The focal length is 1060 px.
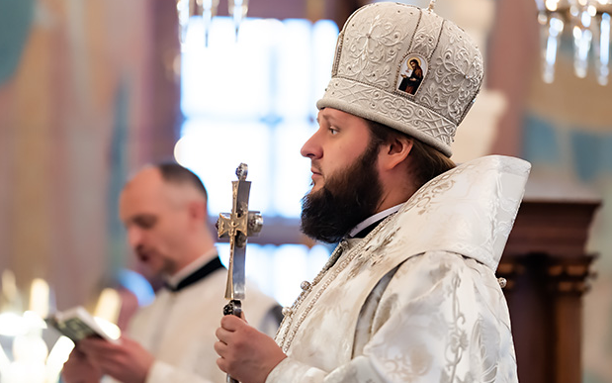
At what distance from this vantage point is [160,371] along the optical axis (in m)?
4.37

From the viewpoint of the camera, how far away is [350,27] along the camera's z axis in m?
2.80

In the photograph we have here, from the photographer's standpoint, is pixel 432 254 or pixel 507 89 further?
pixel 507 89

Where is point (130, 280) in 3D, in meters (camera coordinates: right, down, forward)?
(-1.63, 0.82, 9.79)

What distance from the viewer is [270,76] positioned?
37.4 ft

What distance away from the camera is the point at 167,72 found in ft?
35.1

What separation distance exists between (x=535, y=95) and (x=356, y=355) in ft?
25.5

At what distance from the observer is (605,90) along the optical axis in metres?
9.73

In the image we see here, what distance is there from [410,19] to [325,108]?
310mm

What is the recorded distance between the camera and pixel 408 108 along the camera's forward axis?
2.61 metres

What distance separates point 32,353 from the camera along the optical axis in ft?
30.9

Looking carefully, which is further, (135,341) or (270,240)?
(270,240)

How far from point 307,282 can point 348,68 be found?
56cm

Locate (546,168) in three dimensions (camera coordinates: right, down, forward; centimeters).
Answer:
(219, -21, 963)

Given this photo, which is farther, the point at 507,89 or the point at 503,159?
the point at 507,89

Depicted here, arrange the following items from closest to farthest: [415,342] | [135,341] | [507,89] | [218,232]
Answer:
1. [415,342]
2. [218,232]
3. [135,341]
4. [507,89]

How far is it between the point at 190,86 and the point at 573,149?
4016mm

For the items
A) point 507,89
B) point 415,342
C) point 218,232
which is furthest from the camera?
point 507,89

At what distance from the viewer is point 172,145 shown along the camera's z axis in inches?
419

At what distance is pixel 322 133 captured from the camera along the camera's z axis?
2598mm

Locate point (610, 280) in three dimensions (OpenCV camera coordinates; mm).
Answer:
(2713, 793, 9430)

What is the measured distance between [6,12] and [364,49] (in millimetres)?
7864

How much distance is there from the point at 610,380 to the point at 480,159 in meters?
7.37
